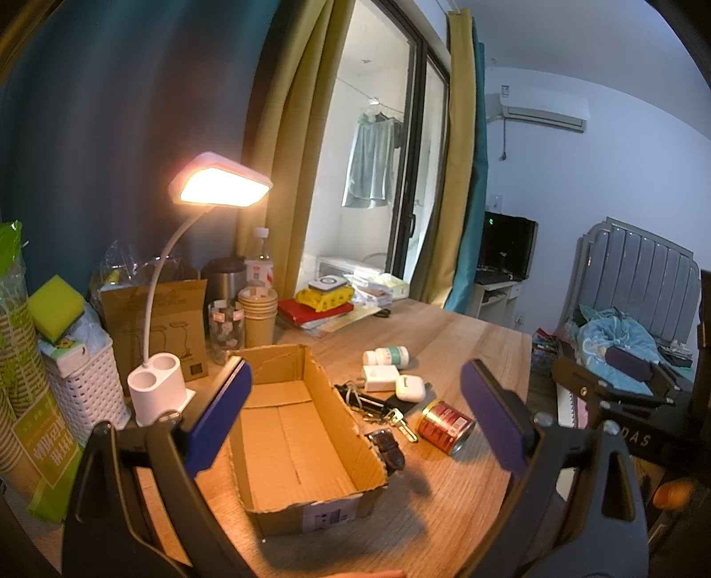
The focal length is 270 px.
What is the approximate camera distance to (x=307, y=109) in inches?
20.39

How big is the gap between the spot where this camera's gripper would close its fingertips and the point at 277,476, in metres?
0.218

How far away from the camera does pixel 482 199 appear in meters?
1.212

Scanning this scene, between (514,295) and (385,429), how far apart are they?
190.4cm

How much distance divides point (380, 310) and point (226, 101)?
64.2 centimetres

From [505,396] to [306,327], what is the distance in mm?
555

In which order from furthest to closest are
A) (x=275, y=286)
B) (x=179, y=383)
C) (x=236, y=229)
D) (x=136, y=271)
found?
1. (x=275, y=286)
2. (x=236, y=229)
3. (x=136, y=271)
4. (x=179, y=383)

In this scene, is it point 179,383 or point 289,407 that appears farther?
point 289,407

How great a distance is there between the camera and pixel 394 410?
357 millimetres

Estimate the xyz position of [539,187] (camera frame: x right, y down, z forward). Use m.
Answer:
(1.560, -0.818, 1.778)

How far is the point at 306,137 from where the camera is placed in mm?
550

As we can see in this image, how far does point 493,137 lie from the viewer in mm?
1927

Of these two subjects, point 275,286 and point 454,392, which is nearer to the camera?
point 454,392

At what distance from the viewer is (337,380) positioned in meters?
0.442

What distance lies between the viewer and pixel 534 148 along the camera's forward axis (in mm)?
1734

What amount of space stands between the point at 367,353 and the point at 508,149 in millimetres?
2323

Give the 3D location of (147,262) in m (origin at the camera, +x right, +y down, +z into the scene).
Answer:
(-0.329, -0.038, 0.345)

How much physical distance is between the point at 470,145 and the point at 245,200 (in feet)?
4.306

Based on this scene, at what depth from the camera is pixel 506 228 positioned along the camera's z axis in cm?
179.2

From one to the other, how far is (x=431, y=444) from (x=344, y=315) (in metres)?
0.436

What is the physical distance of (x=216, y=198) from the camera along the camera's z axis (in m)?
0.215

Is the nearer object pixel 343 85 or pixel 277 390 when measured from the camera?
pixel 277 390

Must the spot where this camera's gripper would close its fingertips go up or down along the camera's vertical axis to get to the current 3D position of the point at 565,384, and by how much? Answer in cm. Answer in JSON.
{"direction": "down", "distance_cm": 3.1}

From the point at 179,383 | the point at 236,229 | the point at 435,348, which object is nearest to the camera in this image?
the point at 179,383

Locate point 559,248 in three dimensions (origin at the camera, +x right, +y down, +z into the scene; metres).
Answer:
(1.705, -0.306, 1.766)

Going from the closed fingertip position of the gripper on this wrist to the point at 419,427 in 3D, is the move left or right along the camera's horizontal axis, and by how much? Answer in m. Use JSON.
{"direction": "right", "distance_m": 0.087}

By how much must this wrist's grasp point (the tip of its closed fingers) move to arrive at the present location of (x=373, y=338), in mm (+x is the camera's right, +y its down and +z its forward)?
(47, 84, 481)
